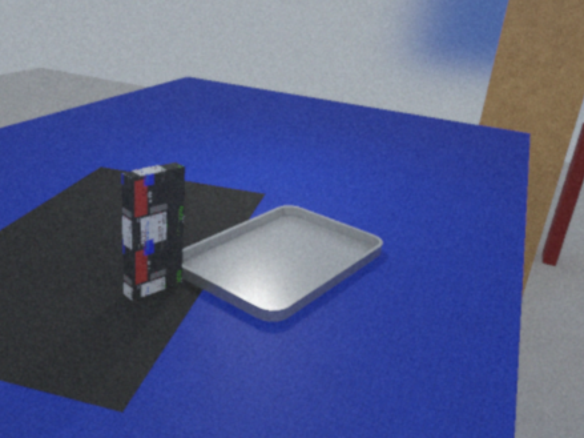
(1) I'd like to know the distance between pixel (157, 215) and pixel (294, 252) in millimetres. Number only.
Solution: 264
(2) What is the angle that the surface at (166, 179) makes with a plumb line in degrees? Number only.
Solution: 0
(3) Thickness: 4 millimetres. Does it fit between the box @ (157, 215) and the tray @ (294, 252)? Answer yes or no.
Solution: yes
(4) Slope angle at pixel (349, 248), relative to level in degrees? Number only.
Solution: 0
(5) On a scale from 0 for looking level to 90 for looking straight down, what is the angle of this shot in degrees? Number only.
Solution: 24
